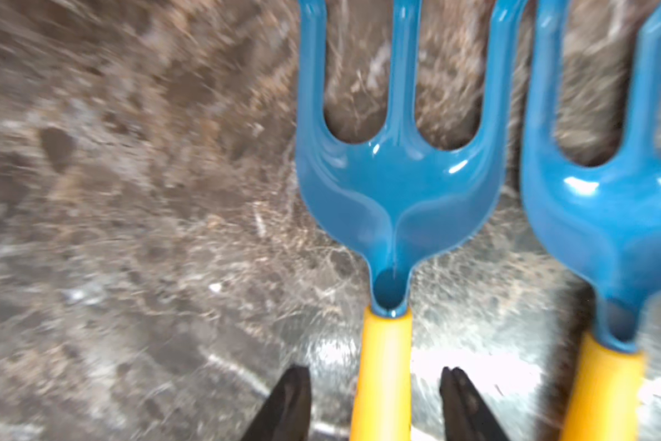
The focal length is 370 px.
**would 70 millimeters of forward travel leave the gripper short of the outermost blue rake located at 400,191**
no

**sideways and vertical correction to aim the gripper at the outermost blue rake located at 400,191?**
right: 8 millimeters, up: 25 millimeters

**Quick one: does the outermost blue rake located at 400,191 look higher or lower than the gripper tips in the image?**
higher

